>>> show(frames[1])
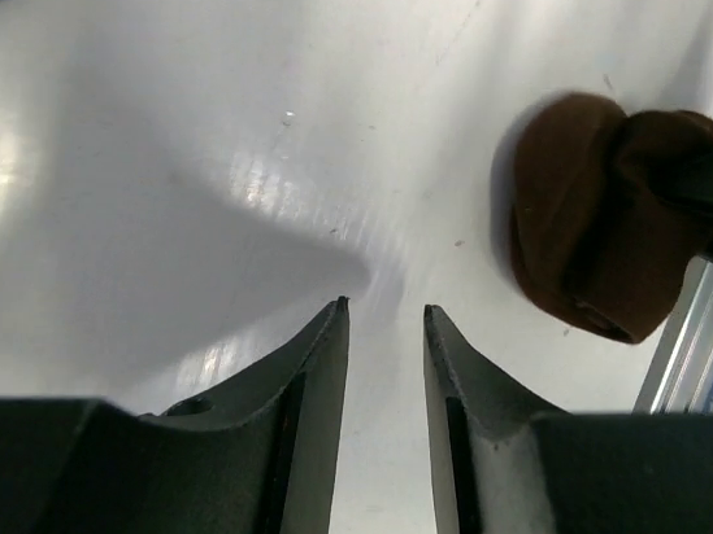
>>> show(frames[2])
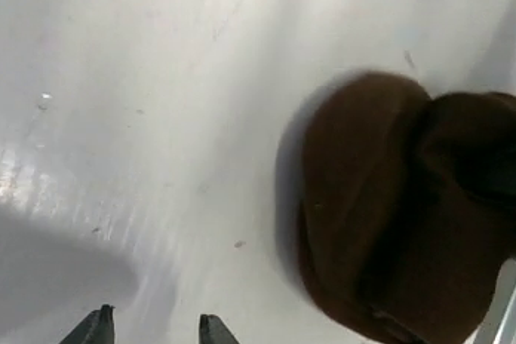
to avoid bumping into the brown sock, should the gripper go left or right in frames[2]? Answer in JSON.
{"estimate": "left"}
